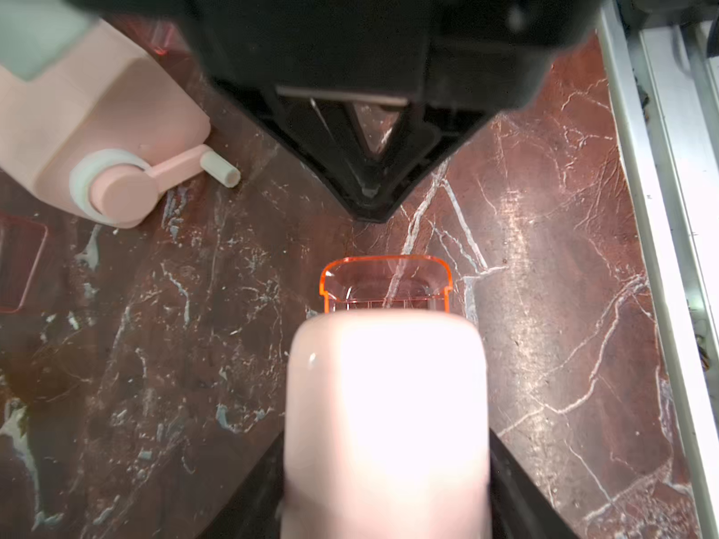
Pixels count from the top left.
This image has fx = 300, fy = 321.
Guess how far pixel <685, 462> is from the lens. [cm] Roughly 12.3 cm from the viewpoint.
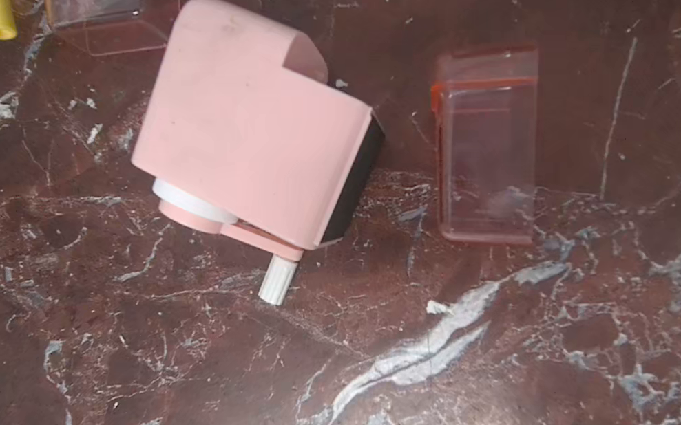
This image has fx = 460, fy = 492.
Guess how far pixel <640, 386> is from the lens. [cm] Roughly 18.7 cm from the viewpoint.
